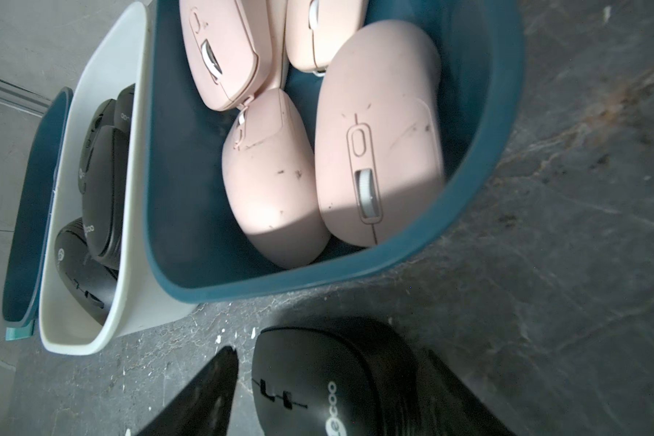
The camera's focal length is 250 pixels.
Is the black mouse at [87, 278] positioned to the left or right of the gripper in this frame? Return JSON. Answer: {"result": "left"}
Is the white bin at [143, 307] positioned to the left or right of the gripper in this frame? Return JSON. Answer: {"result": "left"}
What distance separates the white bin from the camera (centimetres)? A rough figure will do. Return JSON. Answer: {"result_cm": 15}
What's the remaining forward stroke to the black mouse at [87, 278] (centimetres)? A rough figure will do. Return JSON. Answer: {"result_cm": 9}
